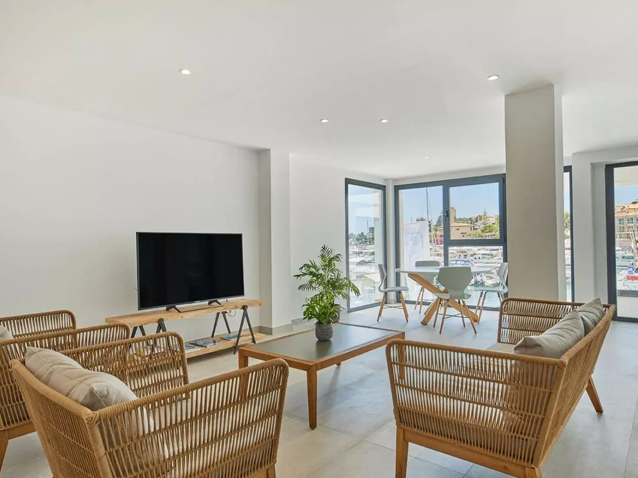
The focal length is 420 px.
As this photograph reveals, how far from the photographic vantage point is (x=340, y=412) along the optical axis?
2.86m

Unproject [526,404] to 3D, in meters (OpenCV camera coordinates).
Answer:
(0.77, 0.62, 1.58)

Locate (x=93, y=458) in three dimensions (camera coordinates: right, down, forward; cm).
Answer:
(-62, 60, 116)

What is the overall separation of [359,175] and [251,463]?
6252 mm

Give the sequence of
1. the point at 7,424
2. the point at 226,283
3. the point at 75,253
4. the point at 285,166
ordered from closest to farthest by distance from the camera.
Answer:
1. the point at 7,424
2. the point at 75,253
3. the point at 226,283
4. the point at 285,166

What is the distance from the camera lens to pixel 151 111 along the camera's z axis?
3839mm

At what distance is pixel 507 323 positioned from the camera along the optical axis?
3.10 meters

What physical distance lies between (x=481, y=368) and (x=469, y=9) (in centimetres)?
182

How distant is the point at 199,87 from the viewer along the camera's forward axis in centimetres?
328

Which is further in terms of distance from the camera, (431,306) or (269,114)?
(431,306)

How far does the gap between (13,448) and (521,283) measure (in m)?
3.62

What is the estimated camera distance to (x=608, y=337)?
16.2 feet

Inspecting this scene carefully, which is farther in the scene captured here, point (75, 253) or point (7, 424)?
point (75, 253)

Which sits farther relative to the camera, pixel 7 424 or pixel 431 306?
pixel 431 306

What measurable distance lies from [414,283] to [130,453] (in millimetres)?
7202

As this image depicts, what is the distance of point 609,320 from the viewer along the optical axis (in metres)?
2.24

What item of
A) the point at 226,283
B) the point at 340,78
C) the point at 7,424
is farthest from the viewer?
the point at 226,283

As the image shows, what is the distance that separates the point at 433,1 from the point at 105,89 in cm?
249

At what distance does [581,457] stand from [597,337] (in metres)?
0.68

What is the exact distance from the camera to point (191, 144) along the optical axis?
15.8 feet

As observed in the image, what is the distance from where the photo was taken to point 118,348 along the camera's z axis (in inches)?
80.0

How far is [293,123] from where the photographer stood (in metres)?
4.31

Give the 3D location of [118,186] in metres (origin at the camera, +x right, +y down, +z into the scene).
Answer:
(-1.97, -0.51, 4.15)
